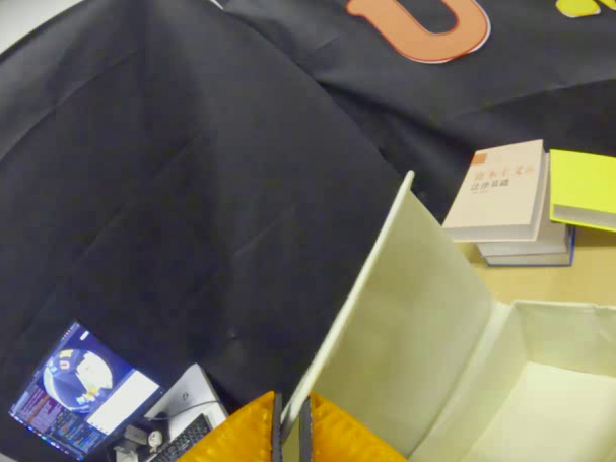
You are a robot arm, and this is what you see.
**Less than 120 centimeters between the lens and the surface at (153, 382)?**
yes

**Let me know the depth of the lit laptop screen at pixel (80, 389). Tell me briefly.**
61.2 centimeters.

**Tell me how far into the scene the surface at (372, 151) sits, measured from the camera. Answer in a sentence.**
I'd estimate 101.3 centimeters.

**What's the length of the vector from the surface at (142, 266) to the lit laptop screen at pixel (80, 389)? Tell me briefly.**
Best guess: 44.6 centimeters.

